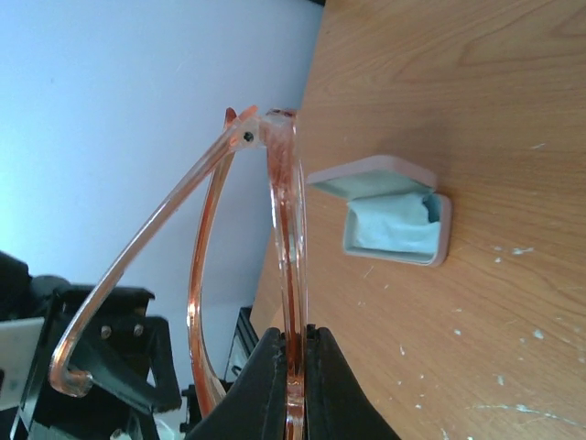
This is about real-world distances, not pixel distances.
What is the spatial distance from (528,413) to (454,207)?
167 mm

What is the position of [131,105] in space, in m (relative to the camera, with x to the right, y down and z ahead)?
(-0.317, -0.221, 0.700)

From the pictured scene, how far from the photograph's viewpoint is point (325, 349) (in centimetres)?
7.6

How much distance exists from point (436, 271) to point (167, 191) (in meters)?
0.592

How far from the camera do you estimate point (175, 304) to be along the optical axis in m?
0.815

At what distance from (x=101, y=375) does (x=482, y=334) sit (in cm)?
26.7

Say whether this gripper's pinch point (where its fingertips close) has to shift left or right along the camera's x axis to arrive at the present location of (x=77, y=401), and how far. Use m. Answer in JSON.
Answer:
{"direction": "left", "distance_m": 0.133}

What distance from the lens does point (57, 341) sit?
0.684 ft

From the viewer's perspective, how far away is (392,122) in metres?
0.436

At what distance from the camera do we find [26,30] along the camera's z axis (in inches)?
24.37

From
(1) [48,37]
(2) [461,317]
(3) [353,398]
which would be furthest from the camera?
(1) [48,37]

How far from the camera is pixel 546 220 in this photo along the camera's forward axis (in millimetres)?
250

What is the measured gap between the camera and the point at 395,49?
1.494 ft

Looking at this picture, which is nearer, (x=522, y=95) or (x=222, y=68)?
(x=522, y=95)

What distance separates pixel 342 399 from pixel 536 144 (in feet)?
0.931

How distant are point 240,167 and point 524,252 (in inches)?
24.37

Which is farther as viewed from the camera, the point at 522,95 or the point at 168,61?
the point at 168,61

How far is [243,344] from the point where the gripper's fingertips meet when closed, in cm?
75.9

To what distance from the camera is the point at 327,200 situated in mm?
559

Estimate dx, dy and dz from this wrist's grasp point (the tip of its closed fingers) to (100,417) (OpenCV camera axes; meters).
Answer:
(-0.121, 0.091, 0.125)

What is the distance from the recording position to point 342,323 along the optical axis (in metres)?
0.463

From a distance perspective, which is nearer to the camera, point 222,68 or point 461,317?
point 461,317

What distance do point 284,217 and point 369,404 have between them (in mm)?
55

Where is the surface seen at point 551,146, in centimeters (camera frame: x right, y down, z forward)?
(18.6, -5.2, 25.5)

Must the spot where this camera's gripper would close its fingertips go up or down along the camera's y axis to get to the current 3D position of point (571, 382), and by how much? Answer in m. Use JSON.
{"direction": "down", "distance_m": 0.069}

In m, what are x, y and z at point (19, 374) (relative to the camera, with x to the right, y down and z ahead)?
(-0.167, 0.095, 0.216)

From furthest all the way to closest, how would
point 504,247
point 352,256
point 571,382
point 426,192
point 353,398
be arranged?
point 352,256 > point 426,192 > point 504,247 > point 571,382 > point 353,398
